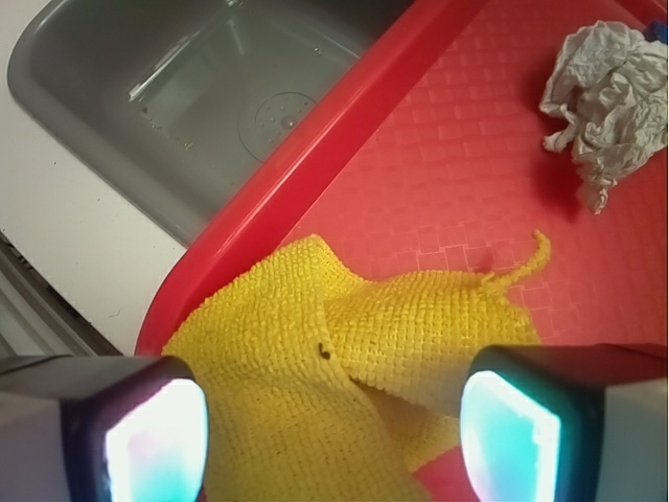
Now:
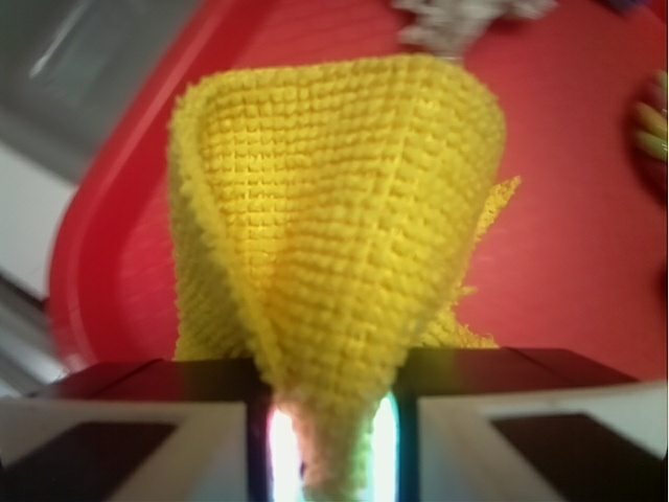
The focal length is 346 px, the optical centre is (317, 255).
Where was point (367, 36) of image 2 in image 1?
[511, 132]
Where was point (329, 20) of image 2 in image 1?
[473, 108]
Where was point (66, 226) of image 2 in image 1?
[167, 288]
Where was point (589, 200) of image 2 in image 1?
out of view
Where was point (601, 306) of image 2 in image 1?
out of view
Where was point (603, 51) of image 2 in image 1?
out of view
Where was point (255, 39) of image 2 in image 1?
[392, 115]
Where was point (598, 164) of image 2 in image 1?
out of view
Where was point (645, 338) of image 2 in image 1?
out of view
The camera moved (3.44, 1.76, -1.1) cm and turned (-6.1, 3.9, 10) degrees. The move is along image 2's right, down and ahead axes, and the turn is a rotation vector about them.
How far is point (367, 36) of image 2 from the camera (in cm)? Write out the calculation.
Same point in image 1: (511, 132)
Lens distortion: too large to triangulate
Depth: about 13.6 cm
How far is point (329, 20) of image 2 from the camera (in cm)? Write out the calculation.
Same point in image 1: (473, 108)
Lens distortion: too large to triangulate
Depth: about 13.7 cm
